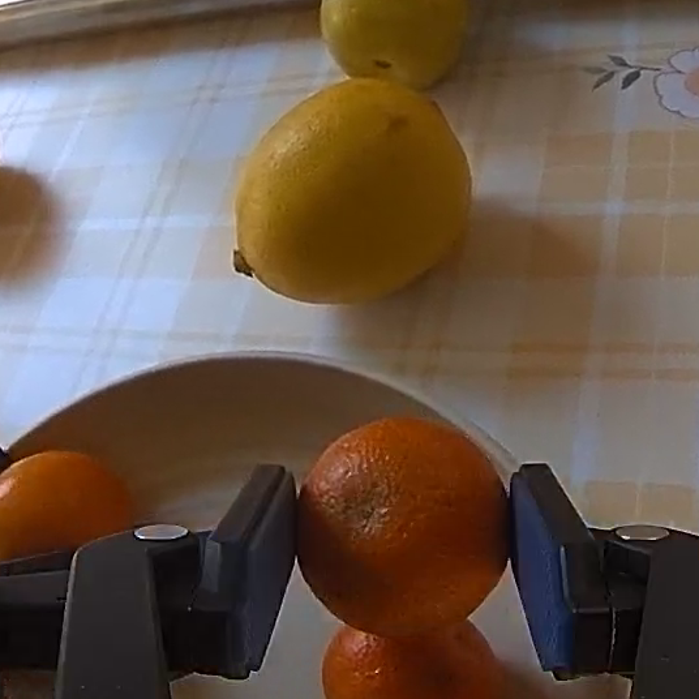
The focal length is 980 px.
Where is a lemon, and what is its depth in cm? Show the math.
Location: (356, 189)
Endpoints: (236, 191), (470, 191)
Apparent span = 470 - 236 = 234 px
Actual span ≈ 5.9 cm
Depth = focal length × actual span / apparent span = 980 × 5.9 / 234 = 24.7 cm
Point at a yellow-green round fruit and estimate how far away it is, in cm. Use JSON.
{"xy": [393, 12], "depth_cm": 28.3}
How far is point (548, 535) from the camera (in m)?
0.113
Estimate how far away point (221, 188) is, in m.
0.318
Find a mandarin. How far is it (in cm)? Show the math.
Location: (399, 513)
Endpoints: (402, 417), (402, 634)
Apparent span = 634 - 417 = 217 px
Actual span ≈ 3.2 cm
Depth = focal length × actual span / apparent span = 980 × 3.2 / 217 = 14.5 cm
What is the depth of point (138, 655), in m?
0.075
